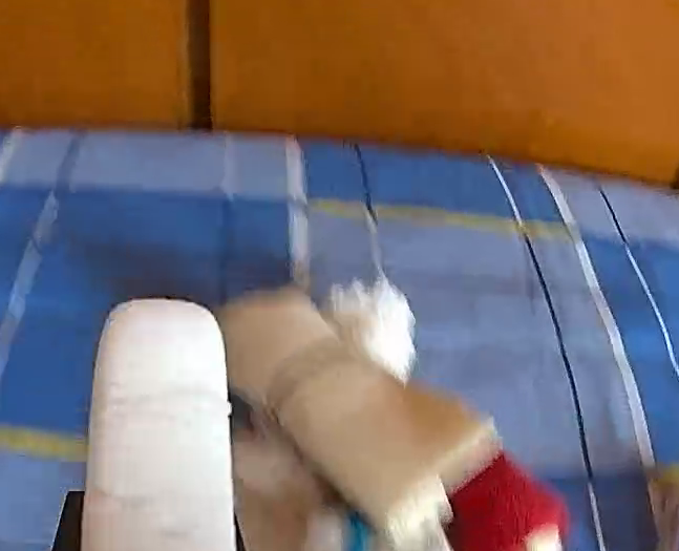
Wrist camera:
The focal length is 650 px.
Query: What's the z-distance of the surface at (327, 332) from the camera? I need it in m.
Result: 0.224 m.
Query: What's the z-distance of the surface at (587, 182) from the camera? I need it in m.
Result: 0.438 m.
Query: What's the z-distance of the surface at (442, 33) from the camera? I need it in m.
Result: 0.389 m.
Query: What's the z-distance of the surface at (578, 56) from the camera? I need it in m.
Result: 0.406 m.
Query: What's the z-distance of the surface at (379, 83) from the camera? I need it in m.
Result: 0.412 m.
